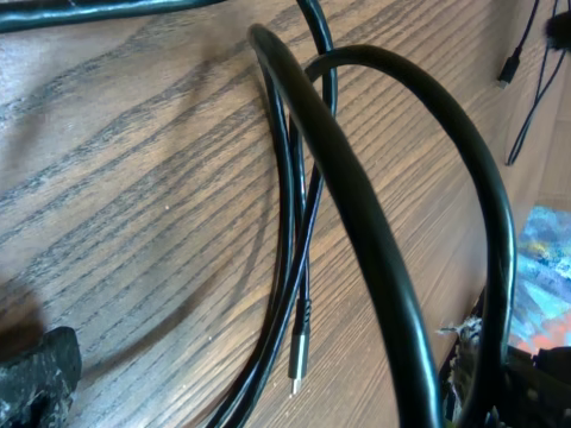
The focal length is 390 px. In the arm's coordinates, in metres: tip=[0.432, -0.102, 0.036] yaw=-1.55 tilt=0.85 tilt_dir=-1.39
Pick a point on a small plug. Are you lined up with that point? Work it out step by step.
Small plug: pixel (301, 328)
Where the gripper would land if it went straight down: (161, 285)
Gap right in the picture ≈ 0.068 m
Gap up in the picture ≈ -0.049 m
Picture right, in the arm's axes = (cos(yaw), sin(yaw)) = (cos(-1.55), sin(-1.55)) = (0.021, -1.000)
Picture up, in the arm's axes = (-sin(yaw), cos(yaw)) = (1.000, 0.021)
Move = gap right × picture right + gap up × picture up = 0.068 × (0.021, -1.000) + (-0.049) × (1.000, 0.021) = (-0.048, -0.069) m
New position = tip + move = (0.432, -0.102) + (-0.048, -0.069) = (0.384, -0.171) m
Length of the move = √((-0.048)² + (-0.069)²) = 0.084 m
Lined up (within 0.02 m)? 0.084 ≥ 0.02, so no
